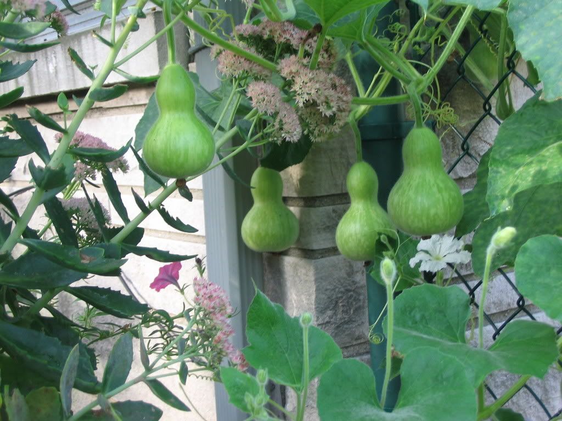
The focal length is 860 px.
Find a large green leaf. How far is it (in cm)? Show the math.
Location: (285, 343)
Endpoints: (248, 318), (324, 371)
Apparent size = sqrt((324 - 248)**2 + (371 - 318)**2) = 93 px
True size ~ 8.4 cm
Depth = focal length * true size / apparent size = 860 * 8.4 / 93 = 77.7 cm
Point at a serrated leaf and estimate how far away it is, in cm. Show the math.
Location: (76, 257)
Endpoints: (20, 241), (121, 266)
Apparent size = sqrt((121 - 20)**2 + (266 - 241)**2) = 104 px
True size ~ 9.8 cm
Depth = focal length * true size / apparent size = 860 * 9.8 / 104 = 81.0 cm
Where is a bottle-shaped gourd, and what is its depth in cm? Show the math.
Location: (178, 129)
Endpoints: (173, 64), (181, 177)
Apparent size = sqrt((181 - 173)**2 + (177 - 64)**2) = 113 px
True size ~ 11.7 cm
Depth = focal length * true size / apparent size = 860 * 11.7 / 113 = 89.0 cm
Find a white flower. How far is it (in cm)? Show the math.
Location: (439, 253)
Endpoints: (410, 259), (467, 251)
Apparent size = sqrt((467 - 410)**2 + (259 - 251)**2) = 58 px
True size ~ 7.3 cm
Depth = focal length * true size / apparent size = 860 * 7.3 / 58 = 108.2 cm
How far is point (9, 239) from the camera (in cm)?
85.1
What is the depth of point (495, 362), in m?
0.769
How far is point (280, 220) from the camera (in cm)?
126.0
